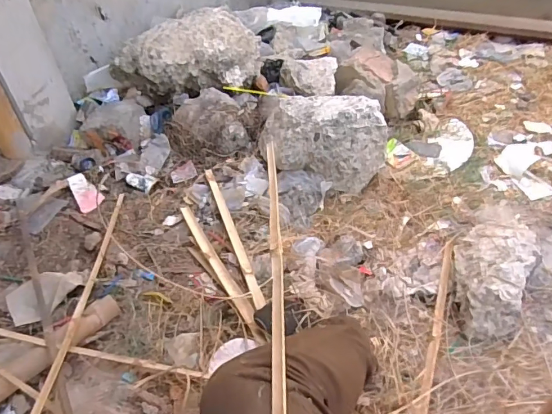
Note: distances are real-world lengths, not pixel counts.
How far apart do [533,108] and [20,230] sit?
5.134ft

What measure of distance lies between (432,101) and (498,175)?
338mm

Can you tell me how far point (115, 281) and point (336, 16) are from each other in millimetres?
1515

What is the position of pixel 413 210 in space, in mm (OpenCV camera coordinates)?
(363, 10, 1169)

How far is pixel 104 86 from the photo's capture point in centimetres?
150.9

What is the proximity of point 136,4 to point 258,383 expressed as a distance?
147.0 cm

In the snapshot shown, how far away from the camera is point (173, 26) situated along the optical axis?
1.406m

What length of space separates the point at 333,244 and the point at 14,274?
0.784 metres

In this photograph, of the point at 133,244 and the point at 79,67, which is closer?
the point at 133,244

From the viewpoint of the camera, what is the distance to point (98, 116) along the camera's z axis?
54.23 inches

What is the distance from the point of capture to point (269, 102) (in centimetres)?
141.5

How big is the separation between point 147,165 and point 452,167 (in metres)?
0.887

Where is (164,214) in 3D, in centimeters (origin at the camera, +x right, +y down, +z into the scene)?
(-29.7, 2.0, 119.1)

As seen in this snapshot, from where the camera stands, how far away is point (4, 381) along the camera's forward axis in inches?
32.71

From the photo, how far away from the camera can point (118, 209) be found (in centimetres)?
121.6

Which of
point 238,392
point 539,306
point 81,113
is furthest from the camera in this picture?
point 81,113

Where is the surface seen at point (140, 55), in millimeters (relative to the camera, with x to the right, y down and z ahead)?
(-416, -465, 1366)

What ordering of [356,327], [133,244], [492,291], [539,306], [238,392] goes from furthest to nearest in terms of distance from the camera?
[133,244] > [539,306] > [492,291] > [356,327] > [238,392]

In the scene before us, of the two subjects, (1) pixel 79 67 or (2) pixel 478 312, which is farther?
(1) pixel 79 67

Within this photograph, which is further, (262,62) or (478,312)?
(262,62)

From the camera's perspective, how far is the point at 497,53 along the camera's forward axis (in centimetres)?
169.1

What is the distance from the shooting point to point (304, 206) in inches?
45.62

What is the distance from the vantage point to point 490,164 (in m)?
1.271
